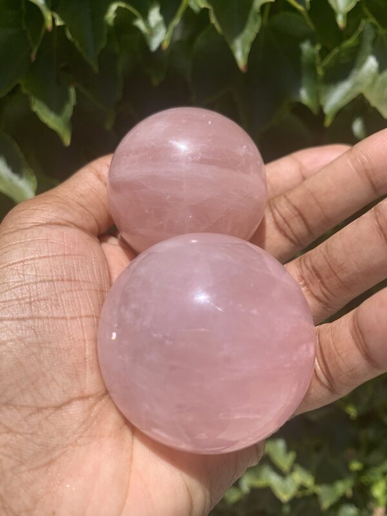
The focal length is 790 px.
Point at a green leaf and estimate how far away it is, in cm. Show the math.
Pixel: (50, 89)
Endpoints: (46, 33), (64, 144)
Apparent size = sqrt((64 - 46)**2 + (144 - 33)**2) = 112 px
Real size ~ 3.8 cm
Depth = focal length * real size / apparent size = 790 * 3.8 / 112 = 26.8 cm
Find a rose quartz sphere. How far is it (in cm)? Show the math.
Pixel: (206, 344)
Endpoints: (152, 247), (258, 440)
Apparent size = sqrt((258 - 152)**2 + (440 - 247)**2) = 220 px
Real size ~ 6.3 cm
Depth = focal length * real size / apparent size = 790 * 6.3 / 220 = 22.6 cm
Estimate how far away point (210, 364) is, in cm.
22.1
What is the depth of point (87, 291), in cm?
25.7
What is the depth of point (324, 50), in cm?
28.3
